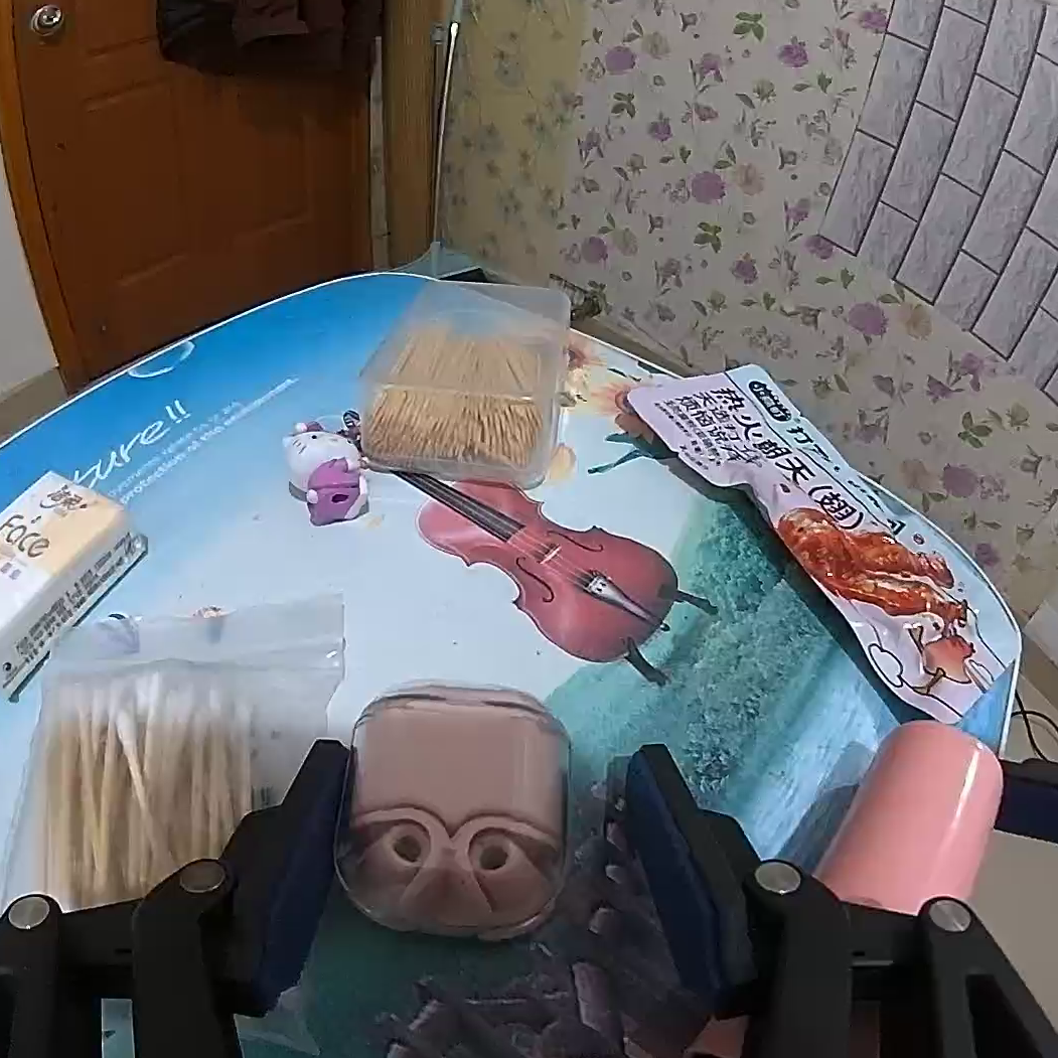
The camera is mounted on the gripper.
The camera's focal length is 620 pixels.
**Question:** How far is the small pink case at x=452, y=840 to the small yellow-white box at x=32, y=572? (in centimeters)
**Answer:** It's about 13.0 centimeters.

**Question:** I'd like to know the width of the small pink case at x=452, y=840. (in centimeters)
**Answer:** Around 3.7 centimeters across.

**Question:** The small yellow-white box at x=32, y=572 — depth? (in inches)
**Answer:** The small yellow-white box at x=32, y=572 sits about 5.2 inches away.

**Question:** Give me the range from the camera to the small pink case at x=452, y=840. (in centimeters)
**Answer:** It's 9.4 centimeters away.

